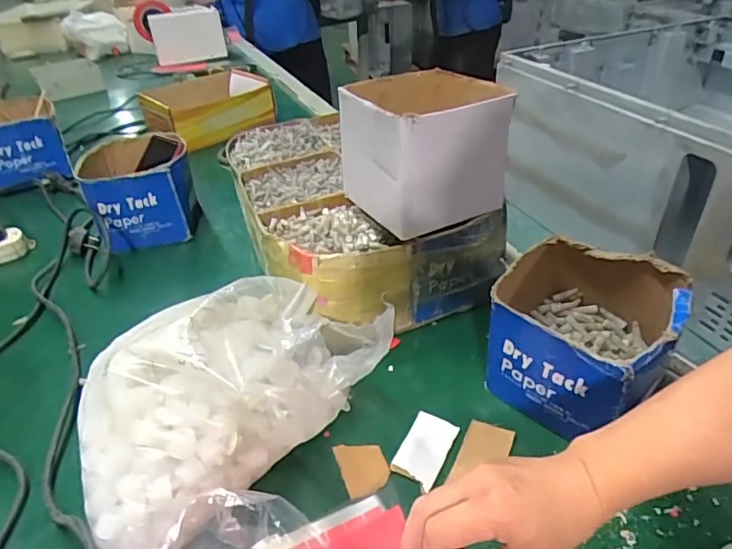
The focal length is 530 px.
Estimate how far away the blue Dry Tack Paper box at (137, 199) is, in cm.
80.3
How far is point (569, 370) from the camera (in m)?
0.42
